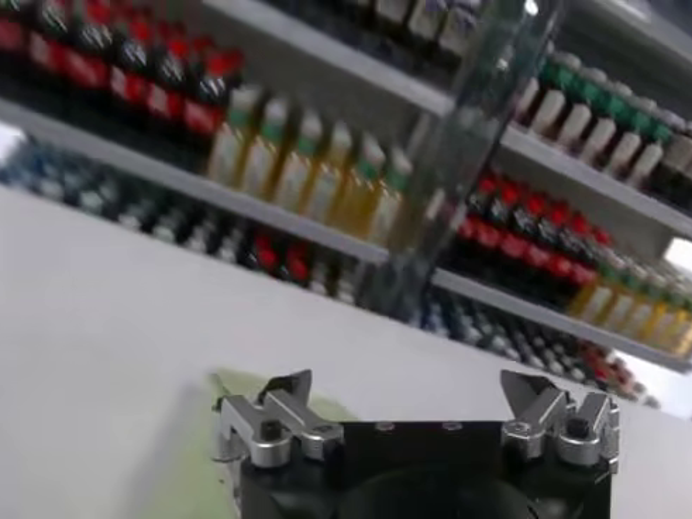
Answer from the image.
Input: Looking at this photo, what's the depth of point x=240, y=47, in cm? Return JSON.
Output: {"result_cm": 118.4}
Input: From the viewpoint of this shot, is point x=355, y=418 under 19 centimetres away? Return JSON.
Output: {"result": false}
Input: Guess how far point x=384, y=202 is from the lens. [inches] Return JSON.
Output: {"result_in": 40.8}
